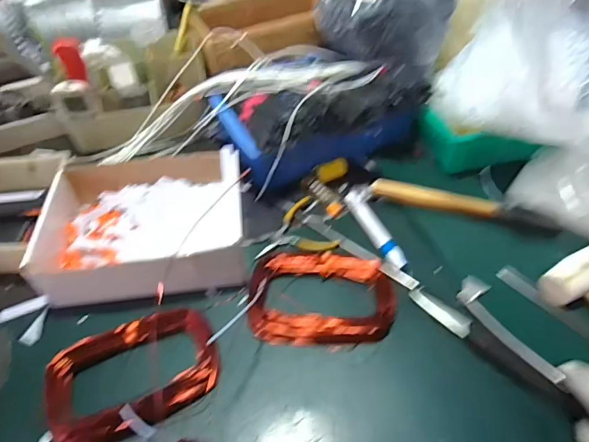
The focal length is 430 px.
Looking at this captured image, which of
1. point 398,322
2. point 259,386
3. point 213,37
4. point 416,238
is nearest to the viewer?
point 259,386

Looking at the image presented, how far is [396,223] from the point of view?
62.5 centimetres

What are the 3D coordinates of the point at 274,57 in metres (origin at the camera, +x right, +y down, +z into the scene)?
(-0.033, -0.272, 0.712)

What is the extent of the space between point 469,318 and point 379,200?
22.1 cm

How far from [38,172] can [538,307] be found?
0.714 metres

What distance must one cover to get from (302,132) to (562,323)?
0.399 meters

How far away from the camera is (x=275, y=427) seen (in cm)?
43.5

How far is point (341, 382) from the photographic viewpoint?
0.460 m

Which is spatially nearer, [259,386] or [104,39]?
[259,386]

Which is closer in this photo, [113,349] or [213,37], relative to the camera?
[113,349]

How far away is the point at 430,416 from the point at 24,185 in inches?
24.90

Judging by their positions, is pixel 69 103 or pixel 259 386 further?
pixel 69 103

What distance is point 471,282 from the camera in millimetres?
528

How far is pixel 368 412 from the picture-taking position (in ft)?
1.450

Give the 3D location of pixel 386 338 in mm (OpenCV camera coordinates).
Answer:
(107, 136, 494)

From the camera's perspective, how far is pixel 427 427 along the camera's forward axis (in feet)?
1.420

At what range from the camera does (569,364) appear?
16.88 inches

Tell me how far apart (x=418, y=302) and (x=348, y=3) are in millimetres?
438

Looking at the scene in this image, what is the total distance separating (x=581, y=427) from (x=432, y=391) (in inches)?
5.39

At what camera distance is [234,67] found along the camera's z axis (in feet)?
2.336

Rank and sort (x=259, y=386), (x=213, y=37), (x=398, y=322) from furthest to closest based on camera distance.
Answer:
(x=213, y=37), (x=398, y=322), (x=259, y=386)

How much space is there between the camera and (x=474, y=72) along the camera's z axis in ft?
2.044

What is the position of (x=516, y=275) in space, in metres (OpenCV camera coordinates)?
(0.280, 0.069, 0.533)
